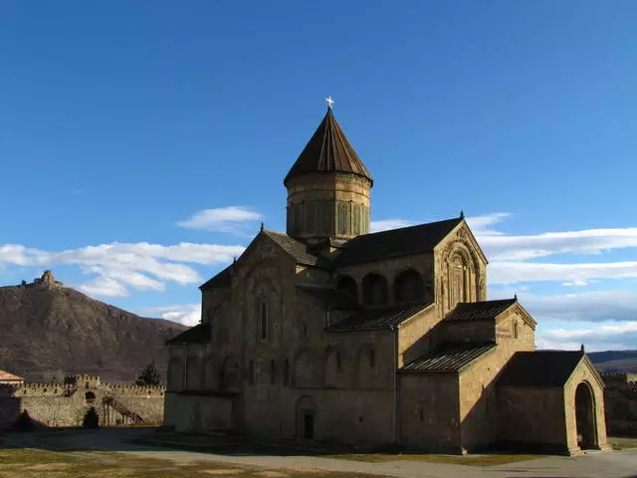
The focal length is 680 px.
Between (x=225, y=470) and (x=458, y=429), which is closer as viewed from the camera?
(x=225, y=470)

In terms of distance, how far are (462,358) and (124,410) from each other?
1204 inches

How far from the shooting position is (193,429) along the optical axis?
1521 inches

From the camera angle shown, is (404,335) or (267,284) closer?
(404,335)

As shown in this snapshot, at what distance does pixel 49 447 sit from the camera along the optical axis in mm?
33062

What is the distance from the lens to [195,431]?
38.2 meters

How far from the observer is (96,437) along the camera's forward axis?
38.2 metres

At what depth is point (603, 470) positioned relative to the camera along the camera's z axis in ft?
79.8

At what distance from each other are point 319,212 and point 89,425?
21.7m

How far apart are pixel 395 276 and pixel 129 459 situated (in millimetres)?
15660

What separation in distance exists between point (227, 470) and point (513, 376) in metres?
14.2

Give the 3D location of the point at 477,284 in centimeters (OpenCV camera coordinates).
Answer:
(873, 249, 3753)

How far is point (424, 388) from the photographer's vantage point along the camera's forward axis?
1186 inches

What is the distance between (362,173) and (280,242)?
25.4ft

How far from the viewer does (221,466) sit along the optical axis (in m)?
25.5

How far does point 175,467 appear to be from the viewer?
25.0 metres

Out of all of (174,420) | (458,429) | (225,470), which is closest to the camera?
(225,470)

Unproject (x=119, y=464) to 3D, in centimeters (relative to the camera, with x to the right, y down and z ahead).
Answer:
(-757, 859, 2600)

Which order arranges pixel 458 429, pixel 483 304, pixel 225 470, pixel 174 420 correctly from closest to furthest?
pixel 225 470 → pixel 458 429 → pixel 483 304 → pixel 174 420

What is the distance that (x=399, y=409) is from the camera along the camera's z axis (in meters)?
30.8

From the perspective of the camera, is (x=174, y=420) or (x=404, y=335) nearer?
(x=404, y=335)

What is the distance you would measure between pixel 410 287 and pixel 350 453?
9.62 m

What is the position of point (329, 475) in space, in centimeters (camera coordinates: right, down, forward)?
(38, 788, 2275)
